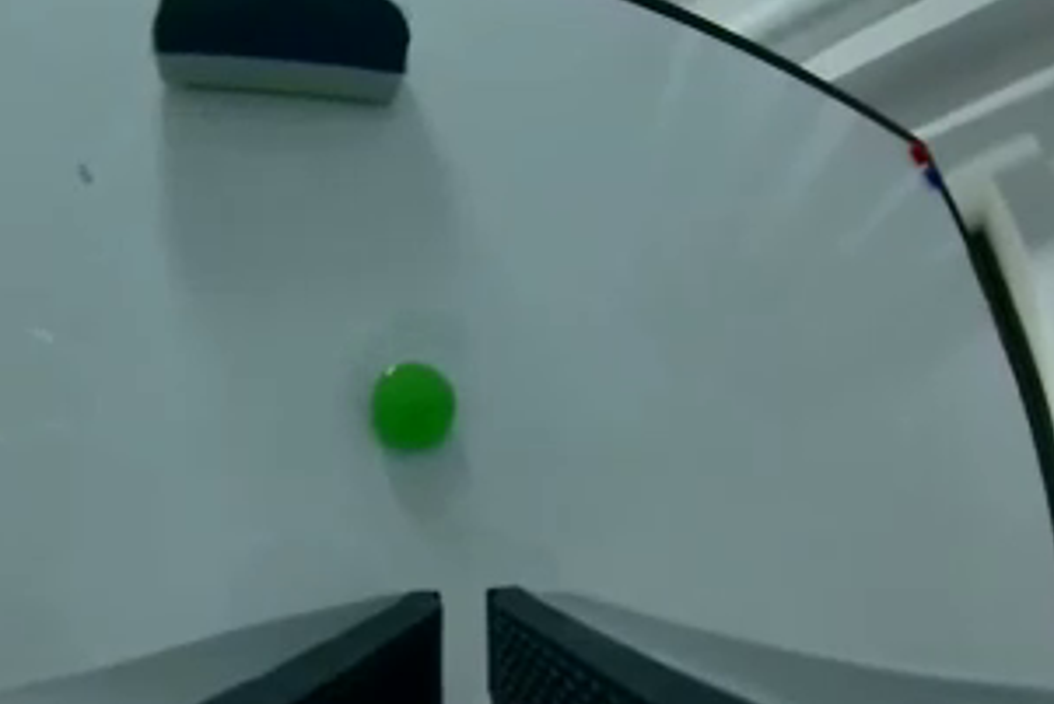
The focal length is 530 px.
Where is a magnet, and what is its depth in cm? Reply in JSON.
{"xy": [411, 408], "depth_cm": 17.6}
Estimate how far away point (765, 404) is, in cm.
24.1
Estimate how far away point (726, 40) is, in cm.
39.6
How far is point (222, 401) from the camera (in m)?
0.16
